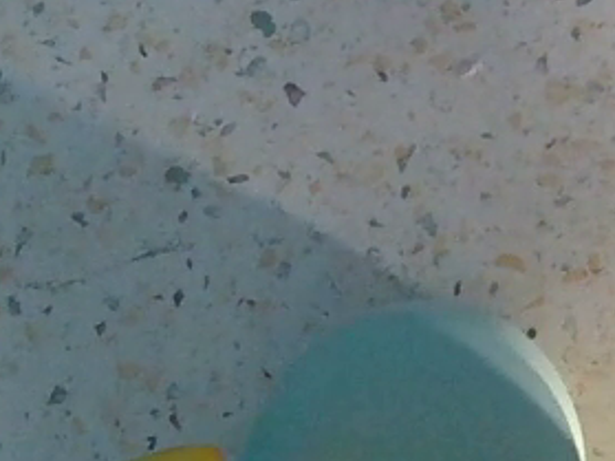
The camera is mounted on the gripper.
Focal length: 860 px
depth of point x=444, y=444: 98 mm
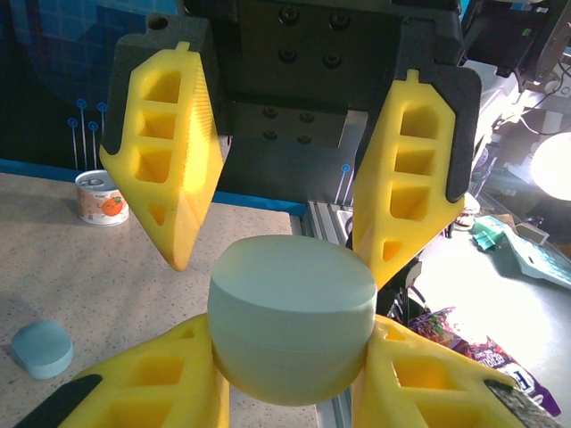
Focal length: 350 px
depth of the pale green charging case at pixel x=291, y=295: 69 mm
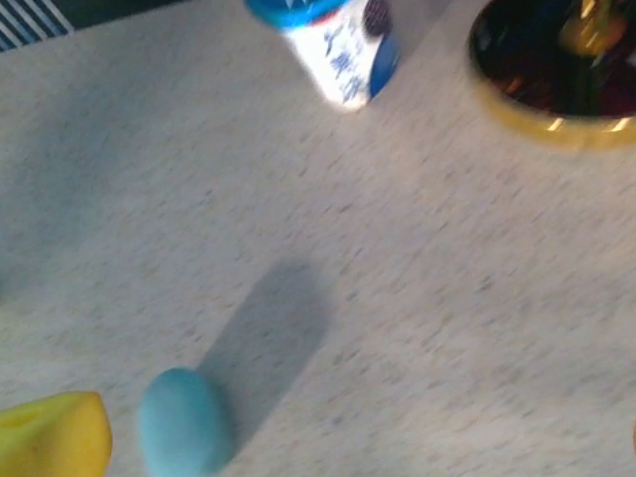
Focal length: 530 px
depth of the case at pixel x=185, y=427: 269 mm
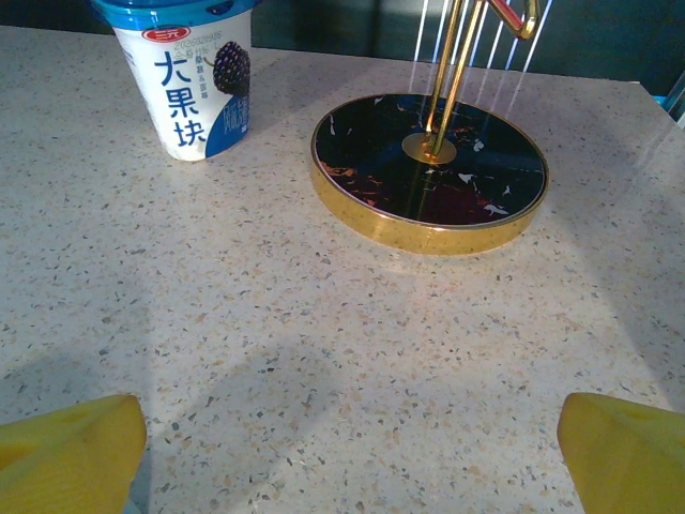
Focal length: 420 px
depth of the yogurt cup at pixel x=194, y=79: 237 mm
